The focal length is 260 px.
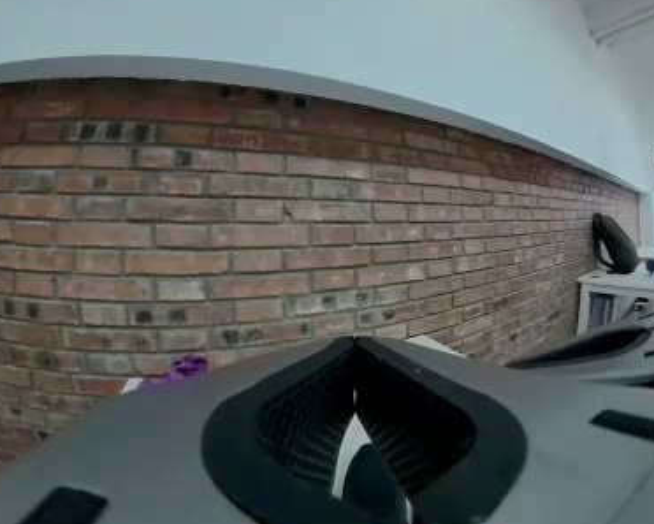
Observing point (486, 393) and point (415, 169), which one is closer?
point (486, 393)

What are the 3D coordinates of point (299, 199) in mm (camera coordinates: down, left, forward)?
(-154, 69, 647)

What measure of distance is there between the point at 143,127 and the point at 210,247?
1.048ft

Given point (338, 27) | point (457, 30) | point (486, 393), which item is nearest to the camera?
point (486, 393)

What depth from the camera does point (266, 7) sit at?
1.354 feet

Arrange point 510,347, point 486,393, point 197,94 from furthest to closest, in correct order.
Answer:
point 510,347, point 197,94, point 486,393

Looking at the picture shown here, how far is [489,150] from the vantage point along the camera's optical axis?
2.867 ft

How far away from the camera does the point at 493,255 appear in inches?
36.31

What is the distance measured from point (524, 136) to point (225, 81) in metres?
1.009

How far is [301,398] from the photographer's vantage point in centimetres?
7.9

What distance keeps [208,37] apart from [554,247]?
165.4 centimetres

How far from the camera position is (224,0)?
38.1 cm

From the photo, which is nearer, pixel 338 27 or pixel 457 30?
pixel 338 27

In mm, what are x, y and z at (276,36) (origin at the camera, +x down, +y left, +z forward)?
(-467, 118, 433)

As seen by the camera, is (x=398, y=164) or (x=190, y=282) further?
(x=398, y=164)

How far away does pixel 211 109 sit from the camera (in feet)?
1.790

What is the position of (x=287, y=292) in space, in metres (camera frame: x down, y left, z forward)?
(0.076, 0.097, 0.663)

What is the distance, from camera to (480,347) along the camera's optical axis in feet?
3.102

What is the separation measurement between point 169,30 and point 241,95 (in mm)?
229

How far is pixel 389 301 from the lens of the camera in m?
0.769

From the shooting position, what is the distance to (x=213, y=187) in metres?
0.575

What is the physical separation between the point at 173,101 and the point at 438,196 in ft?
2.642

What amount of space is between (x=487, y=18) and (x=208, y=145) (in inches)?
43.71
